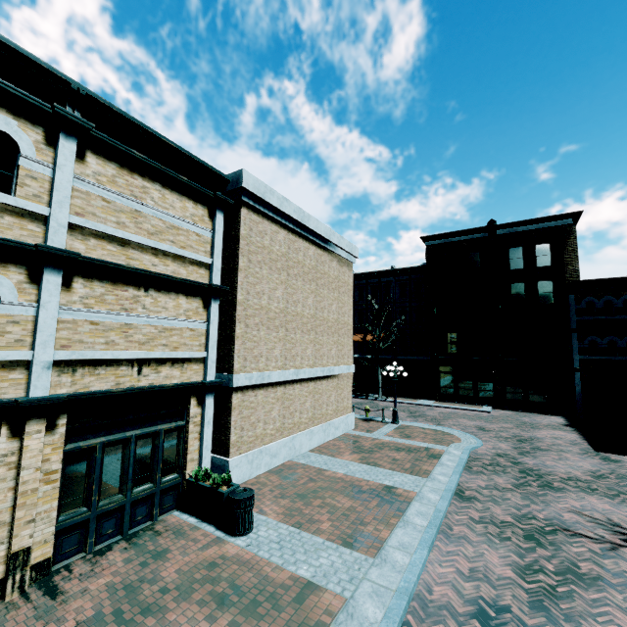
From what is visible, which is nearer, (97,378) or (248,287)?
(97,378)

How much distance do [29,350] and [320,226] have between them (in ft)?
38.8

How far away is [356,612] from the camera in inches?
207

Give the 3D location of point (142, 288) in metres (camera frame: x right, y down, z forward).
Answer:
(-4.24, -0.62, 7.78)

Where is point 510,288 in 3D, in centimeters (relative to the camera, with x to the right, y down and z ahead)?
(1630, -206, 2589)

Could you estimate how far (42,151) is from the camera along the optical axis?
6.20 metres

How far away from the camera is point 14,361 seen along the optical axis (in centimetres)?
571

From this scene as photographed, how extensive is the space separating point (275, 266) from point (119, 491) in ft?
27.6

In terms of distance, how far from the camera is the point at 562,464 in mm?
12852

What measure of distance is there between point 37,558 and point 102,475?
1587 millimetres

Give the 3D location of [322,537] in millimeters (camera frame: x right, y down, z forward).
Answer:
(219, 5272, 7383)

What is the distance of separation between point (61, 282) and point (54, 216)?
4.31ft

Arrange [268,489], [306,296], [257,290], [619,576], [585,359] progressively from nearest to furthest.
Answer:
[619,576] → [268,489] → [257,290] → [306,296] → [585,359]

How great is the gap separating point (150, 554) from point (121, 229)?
723 centimetres

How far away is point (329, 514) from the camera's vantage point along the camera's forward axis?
27.5ft

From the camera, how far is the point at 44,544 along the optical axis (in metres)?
5.97

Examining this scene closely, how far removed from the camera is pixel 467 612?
5.48 m

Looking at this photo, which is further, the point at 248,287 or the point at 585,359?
the point at 585,359

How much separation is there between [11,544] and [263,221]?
10.4 m

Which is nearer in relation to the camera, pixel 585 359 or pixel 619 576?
pixel 619 576

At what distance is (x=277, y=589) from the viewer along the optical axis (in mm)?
5773

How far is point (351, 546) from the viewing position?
7086mm

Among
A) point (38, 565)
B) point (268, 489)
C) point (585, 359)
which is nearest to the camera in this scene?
point (38, 565)
